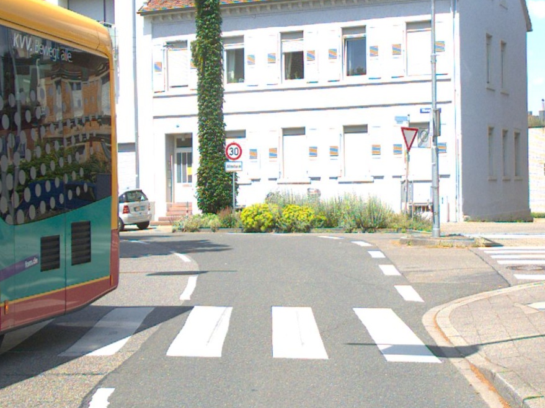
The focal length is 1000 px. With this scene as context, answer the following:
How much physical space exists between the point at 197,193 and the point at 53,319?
3170 cm

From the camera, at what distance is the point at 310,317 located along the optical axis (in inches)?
447

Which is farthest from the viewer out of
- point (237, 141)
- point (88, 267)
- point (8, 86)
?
point (237, 141)

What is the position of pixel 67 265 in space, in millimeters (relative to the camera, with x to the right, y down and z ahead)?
(-1936, 555, 9581)

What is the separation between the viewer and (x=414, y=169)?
37305 mm

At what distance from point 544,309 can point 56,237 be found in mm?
5522

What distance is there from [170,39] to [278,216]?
1254 cm

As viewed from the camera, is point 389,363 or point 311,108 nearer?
point 389,363

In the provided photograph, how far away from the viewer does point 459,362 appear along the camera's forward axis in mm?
8983

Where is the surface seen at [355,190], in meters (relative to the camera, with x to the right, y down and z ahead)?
(2.74, -0.42, 32.84)

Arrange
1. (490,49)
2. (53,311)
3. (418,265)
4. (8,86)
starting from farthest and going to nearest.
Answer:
(490,49) → (418,265) → (53,311) → (8,86)

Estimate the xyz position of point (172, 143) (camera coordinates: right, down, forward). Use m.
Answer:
(-4.14, -2.41, 41.87)

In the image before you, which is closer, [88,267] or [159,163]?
[88,267]

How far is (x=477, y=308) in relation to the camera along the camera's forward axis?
12.1 meters

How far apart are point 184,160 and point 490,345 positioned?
3287cm

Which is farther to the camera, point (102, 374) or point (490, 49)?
point (490, 49)

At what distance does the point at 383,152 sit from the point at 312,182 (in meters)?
3.11

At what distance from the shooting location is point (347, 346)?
31.6 ft

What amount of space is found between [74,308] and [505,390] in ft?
13.7

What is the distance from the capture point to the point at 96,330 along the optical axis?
10.6m

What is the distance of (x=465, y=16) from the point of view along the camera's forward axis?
37189mm

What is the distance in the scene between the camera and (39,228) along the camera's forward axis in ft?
29.4

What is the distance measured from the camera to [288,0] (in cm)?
3876
